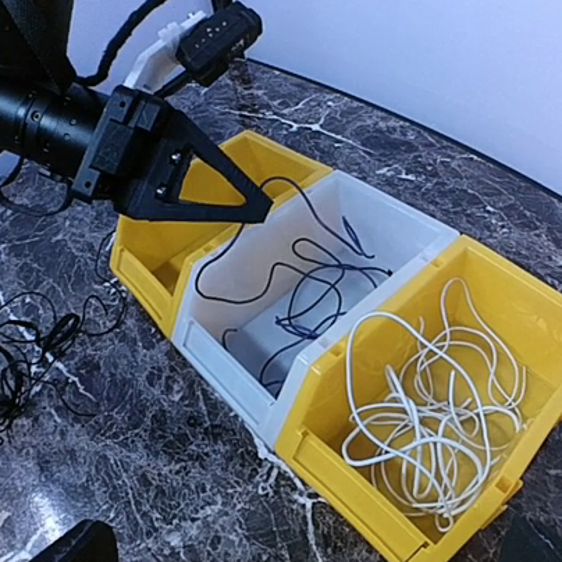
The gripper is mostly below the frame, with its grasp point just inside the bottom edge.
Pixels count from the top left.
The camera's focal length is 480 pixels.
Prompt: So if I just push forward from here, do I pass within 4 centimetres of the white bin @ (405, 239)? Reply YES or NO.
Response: NO.

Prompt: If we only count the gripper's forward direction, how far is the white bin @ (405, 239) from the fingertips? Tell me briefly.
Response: 27.1 centimetres or so.

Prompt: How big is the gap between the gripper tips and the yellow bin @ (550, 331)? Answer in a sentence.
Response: That's about 24.1 centimetres.

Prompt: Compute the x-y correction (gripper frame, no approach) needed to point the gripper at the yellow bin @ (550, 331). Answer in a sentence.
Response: Move 15.3 centimetres to the right and 4.3 centimetres down.

